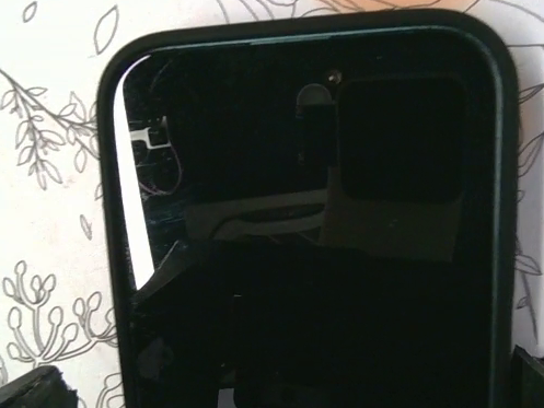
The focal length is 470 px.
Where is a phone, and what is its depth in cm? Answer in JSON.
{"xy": [308, 136], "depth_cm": 8.9}
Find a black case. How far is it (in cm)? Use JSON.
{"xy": [404, 20], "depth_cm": 8.2}
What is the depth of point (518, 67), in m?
0.086
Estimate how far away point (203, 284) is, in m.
0.098
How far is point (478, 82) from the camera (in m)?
0.083
